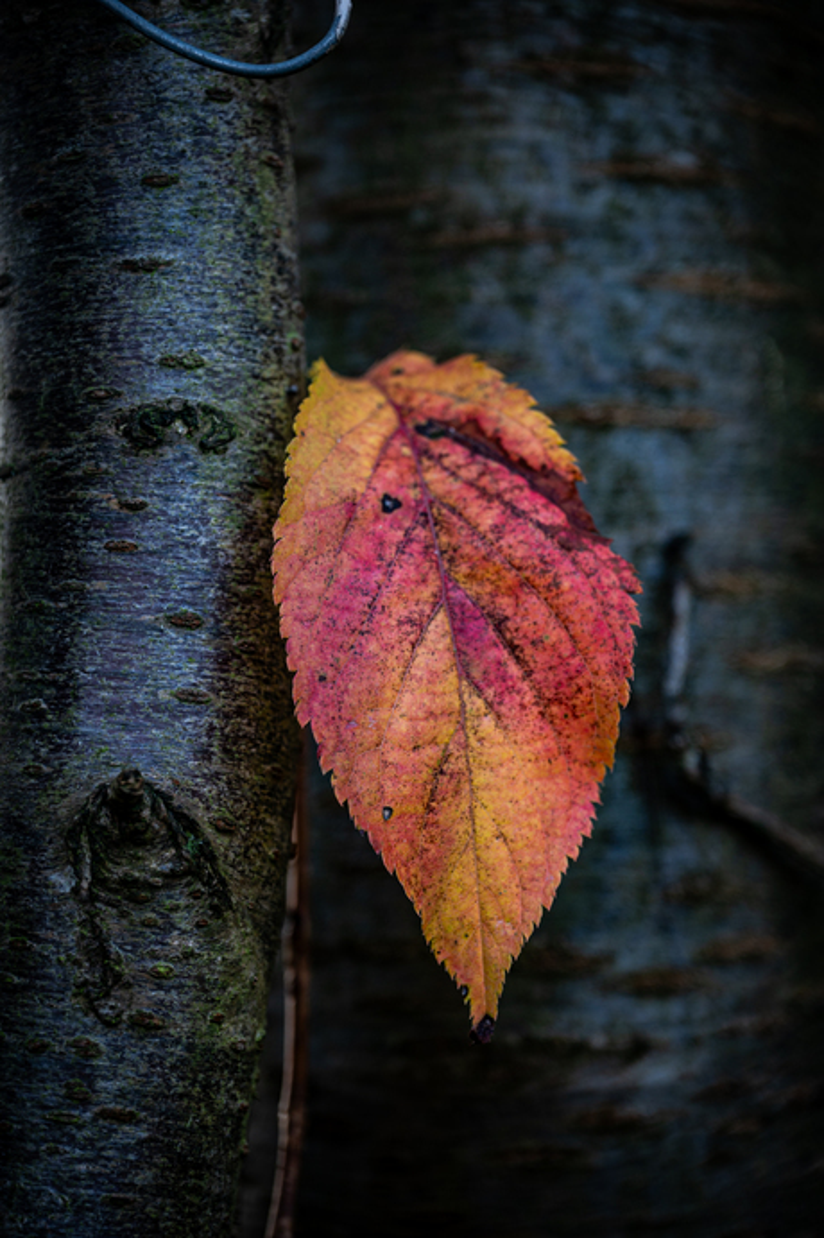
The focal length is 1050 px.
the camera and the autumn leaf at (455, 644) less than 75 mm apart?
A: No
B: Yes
A
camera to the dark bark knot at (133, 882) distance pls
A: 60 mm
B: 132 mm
B
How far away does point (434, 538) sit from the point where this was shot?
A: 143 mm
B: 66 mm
A
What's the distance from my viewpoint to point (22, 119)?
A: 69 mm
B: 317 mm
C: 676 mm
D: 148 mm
D
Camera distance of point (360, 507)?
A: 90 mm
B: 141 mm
B
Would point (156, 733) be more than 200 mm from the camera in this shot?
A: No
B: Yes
A
